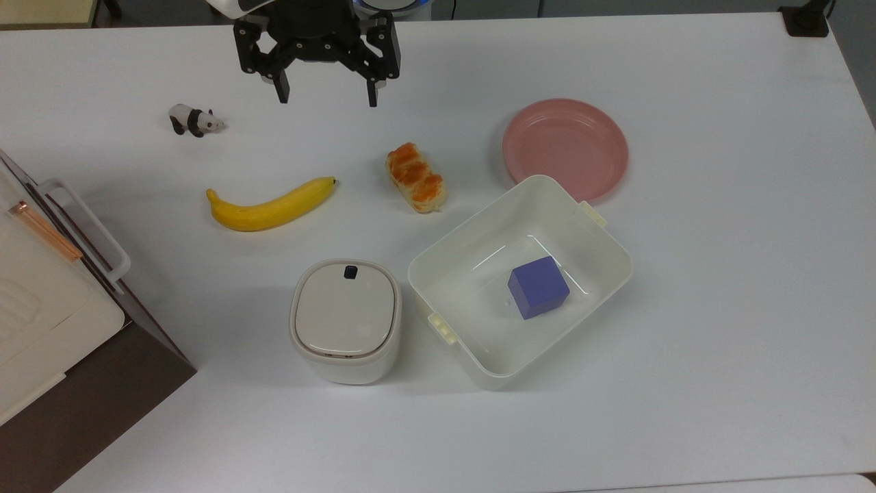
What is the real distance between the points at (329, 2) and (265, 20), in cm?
8.7
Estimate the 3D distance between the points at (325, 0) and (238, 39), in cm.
11.2
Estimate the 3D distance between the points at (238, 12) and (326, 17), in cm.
8.2
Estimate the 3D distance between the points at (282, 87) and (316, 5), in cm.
14.7
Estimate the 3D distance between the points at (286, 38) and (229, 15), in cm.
11.4
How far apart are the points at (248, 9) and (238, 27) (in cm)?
10.3
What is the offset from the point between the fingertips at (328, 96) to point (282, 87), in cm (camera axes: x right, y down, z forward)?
-4.3, -0.5, -1.7
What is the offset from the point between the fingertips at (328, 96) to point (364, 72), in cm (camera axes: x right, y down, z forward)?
4.4, -1.0, -5.0
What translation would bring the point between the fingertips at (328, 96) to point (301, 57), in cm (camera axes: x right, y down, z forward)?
-1.4, -2.0, -6.4
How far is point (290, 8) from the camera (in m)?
0.491
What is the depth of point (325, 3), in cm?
49.3
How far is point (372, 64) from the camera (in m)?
0.595
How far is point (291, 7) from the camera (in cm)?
49.0
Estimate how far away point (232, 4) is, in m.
0.437
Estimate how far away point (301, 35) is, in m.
0.516
